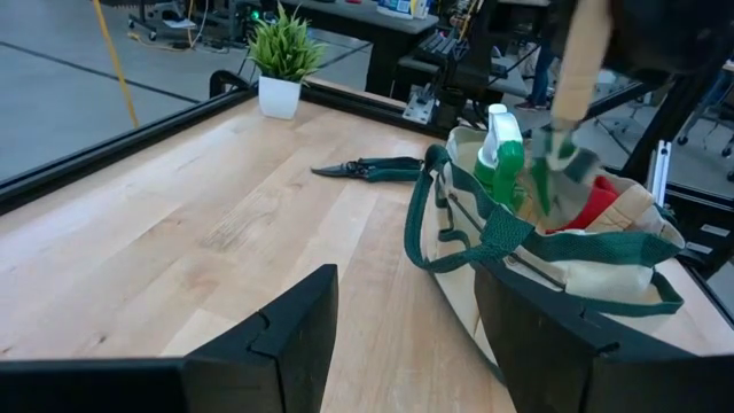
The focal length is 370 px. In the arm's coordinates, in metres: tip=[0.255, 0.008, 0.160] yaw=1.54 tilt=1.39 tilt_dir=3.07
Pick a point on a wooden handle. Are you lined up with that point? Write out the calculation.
Wooden handle: pixel (590, 32)
Spot straight below the gripper: below the image
Offset right in the image ~ 0.083 m
Offset up in the image ~ 0.115 m
Image right, in the arm's axes = (cos(yaw), sin(yaw)) = (cos(1.54), sin(1.54)) = (0.031, 1.000)
Image up, in the arm's axes = (-sin(yaw), cos(yaw)) = (-1.000, 0.031)
Move = offset right * image right + offset up * image up = 0.083 * (0.031, 1.000) + 0.115 * (-1.000, 0.031) = (-0.112, 0.087) m
New position = tip + move = (0.255, 0.008) + (-0.112, 0.087) = (0.143, 0.095) m
Length of the move = sqrt((-0.112)**2 + 0.087**2) = 0.142 m
Lined up (within 0.02 m)? 0.142 >= 0.02, so no
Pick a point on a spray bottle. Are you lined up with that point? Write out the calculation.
Spray bottle: pixel (500, 156)
Spot straight below the gripper: below the image
Offset right in the image ~ 0.069 m
Offset up in the image ~ 0.124 m
Image right, in the arm's axes = (cos(yaw), sin(yaw)) = (cos(1.54), sin(1.54)) = (0.031, 1.000)
Image up, in the arm's axes = (-sin(yaw), cos(yaw)) = (-1.000, 0.031)
Move = offset right * image right + offset up * image up = 0.069 * (0.031, 1.000) + 0.124 * (-1.000, 0.031) = (-0.122, 0.073) m
New position = tip + move = (0.255, 0.008) + (-0.122, 0.073) = (0.133, 0.081) m
Length of the move = sqrt((-0.122)**2 + 0.073**2) = 0.142 m
Lined up (within 0.02 m)? 0.142 >= 0.02, so no
